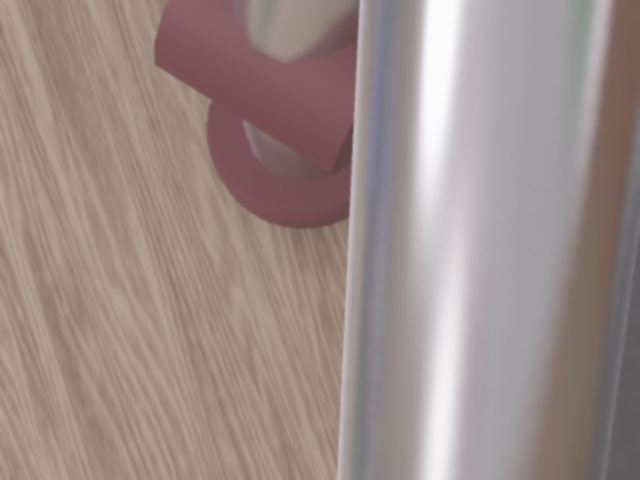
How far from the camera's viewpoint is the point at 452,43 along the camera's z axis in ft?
0.684

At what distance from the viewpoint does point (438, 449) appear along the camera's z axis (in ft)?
0.770

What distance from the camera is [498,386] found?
227 millimetres

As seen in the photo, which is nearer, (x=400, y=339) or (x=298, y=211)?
(x=400, y=339)

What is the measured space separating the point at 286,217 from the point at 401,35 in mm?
407

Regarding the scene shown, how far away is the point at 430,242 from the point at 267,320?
1.404ft

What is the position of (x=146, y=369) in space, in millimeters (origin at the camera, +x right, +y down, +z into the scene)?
(-102, 76, 640)

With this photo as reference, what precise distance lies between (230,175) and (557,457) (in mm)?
407

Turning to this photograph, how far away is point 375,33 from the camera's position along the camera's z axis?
0.222 m

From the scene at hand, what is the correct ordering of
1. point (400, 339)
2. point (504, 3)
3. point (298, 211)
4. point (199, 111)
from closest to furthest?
1. point (504, 3)
2. point (400, 339)
3. point (298, 211)
4. point (199, 111)

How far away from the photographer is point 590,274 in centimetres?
22.4

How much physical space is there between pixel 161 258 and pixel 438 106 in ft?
1.488

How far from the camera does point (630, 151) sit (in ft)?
0.723

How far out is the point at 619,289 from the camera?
0.233m

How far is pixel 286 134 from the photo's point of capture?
46.2 cm

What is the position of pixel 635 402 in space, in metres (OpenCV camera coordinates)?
(0.389, 0.201, 1.347)

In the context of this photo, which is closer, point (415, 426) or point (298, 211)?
point (415, 426)

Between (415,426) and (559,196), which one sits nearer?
(559,196)

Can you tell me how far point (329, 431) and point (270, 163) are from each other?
16.1 cm

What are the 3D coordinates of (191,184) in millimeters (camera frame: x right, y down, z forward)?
(-77, -33, 656)

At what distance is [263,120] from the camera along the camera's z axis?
0.463 m

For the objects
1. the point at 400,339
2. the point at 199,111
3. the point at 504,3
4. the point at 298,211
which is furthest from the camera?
the point at 199,111

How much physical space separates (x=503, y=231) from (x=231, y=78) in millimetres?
256
